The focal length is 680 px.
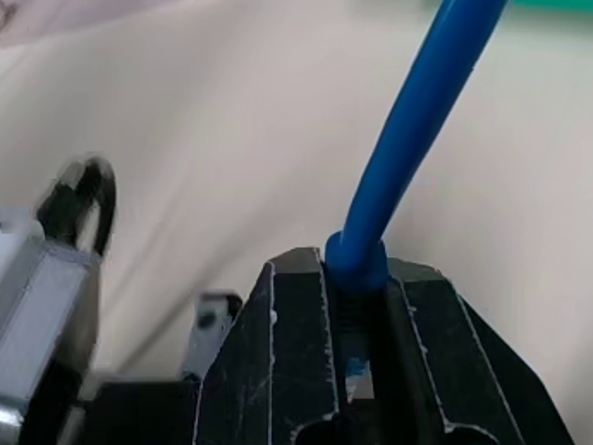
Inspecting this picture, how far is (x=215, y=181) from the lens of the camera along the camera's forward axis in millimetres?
282

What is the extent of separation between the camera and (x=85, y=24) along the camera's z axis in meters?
0.474

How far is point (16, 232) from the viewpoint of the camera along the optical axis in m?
0.129

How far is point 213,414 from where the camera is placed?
0.070 m

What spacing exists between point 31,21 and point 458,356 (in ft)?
1.841

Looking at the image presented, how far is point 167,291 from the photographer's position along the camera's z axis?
25.3 centimetres

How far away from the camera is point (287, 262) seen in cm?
10.0

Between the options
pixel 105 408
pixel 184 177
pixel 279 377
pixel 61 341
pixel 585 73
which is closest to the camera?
pixel 279 377

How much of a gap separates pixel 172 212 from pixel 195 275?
4.3 cm

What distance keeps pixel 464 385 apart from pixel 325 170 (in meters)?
0.177

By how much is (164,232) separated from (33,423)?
0.537ft

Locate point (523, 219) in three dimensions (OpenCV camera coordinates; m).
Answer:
(0.066, -0.001, 0.199)

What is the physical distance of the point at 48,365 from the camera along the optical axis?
119mm

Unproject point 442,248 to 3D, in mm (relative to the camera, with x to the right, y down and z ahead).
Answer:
(45, 8, 209)

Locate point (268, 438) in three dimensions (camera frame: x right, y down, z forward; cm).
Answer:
(-0.3, 2.1, 6.4)

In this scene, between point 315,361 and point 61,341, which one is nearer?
point 315,361

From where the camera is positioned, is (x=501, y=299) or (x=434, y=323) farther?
(x=501, y=299)

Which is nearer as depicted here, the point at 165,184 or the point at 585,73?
the point at 585,73

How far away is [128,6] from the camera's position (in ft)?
1.468

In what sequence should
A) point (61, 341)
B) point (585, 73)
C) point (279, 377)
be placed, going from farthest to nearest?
point (585, 73), point (61, 341), point (279, 377)

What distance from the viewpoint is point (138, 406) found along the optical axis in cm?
16.2

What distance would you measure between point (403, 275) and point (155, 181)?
0.227 meters
